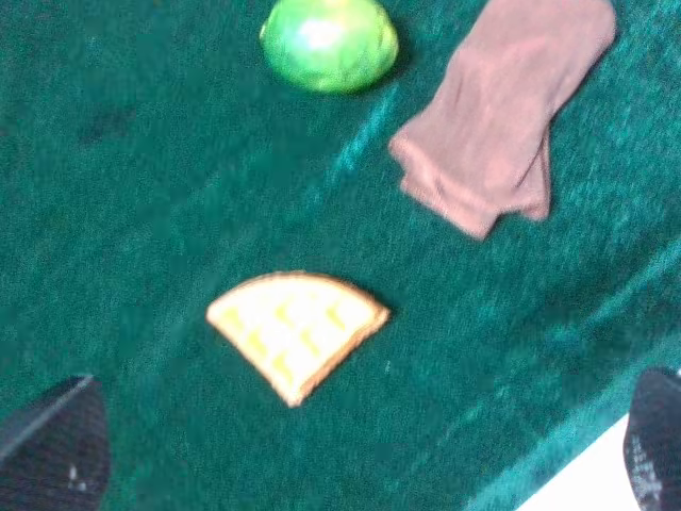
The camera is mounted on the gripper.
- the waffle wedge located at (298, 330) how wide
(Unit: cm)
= 7.8
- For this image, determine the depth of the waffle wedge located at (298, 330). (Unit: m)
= 0.413
